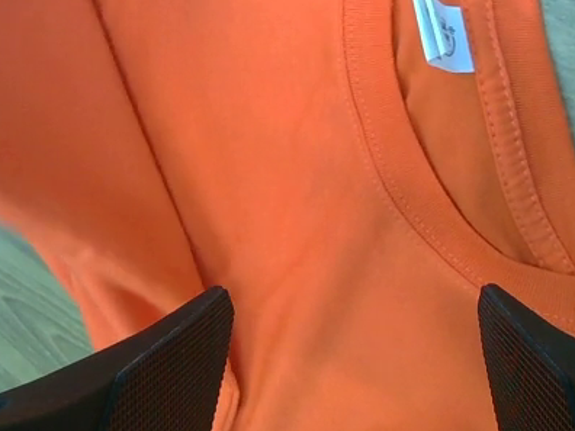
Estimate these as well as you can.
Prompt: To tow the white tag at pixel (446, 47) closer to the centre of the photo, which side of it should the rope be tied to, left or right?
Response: Left.

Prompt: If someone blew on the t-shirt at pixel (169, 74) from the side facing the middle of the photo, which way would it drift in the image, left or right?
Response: Left.

